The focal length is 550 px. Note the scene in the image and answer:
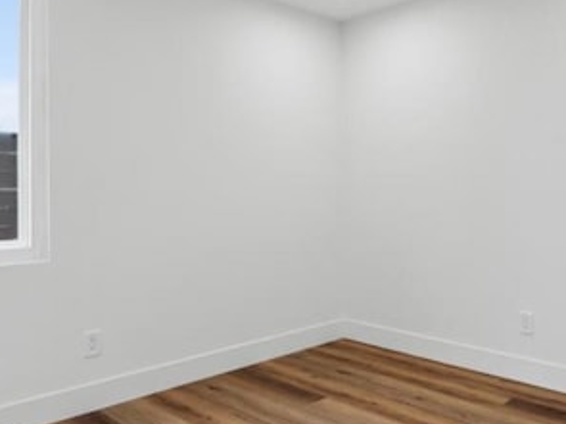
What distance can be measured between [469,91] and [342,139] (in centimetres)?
123

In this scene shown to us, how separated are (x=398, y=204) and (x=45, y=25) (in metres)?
2.52

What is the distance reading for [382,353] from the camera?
4063 mm

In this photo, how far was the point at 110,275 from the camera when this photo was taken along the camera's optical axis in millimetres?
3315

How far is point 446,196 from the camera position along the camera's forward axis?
3720 mm

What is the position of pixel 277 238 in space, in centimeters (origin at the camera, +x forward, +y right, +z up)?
(412, -2, -19)

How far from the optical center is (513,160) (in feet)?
10.8

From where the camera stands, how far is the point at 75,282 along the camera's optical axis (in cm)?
319

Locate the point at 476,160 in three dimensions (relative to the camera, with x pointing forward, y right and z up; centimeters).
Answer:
(351, 130, 35)

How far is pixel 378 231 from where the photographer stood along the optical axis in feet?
13.8

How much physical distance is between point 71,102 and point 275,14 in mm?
1668

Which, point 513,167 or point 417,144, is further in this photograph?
point 417,144

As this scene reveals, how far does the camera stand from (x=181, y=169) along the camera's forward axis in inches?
141

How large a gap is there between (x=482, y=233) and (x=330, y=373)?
1373mm

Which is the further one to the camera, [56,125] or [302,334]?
[302,334]

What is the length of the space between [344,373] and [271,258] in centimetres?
97

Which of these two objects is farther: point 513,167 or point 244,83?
point 244,83

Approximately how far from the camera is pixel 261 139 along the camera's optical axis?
4014 mm

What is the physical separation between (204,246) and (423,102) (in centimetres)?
183

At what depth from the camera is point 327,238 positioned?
4.45 m

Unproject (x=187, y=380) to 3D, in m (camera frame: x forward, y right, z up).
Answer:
(3.62, -0.58, -1.05)
